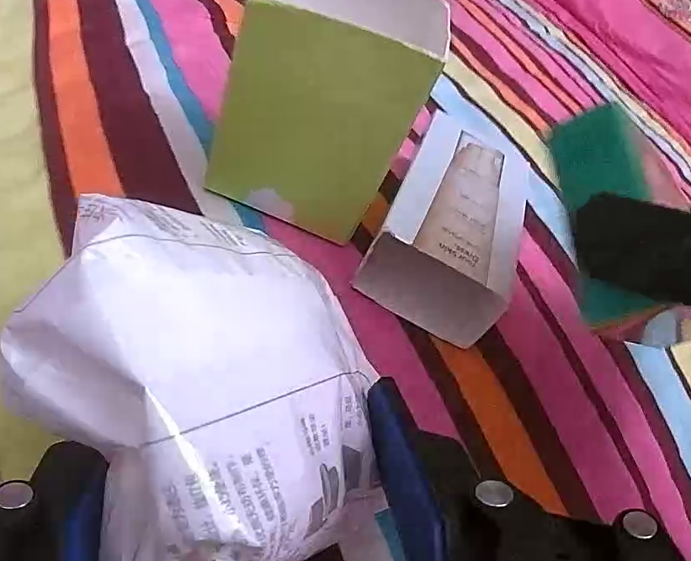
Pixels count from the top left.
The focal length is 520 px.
Input: Give the depth of the surface at <404, 463> relative to the camera.
Output: The camera is 91 millimetres from the surface at <404, 463>.
Input: The surface at <539, 250> is less than 100 millimetres from camera, true? Yes or no?
Output: no
Input: Is the surface at <673, 494> less than 390 millimetres away from where the picture was taken? Yes or no?
Output: yes
Input: How far away does the surface at <620, 468> sit from the point where this was shot?
Output: 168 millimetres or so.
Input: Looking at this photo, what's the depth of the surface at <63, 82>?
Output: It's about 189 millimetres away.
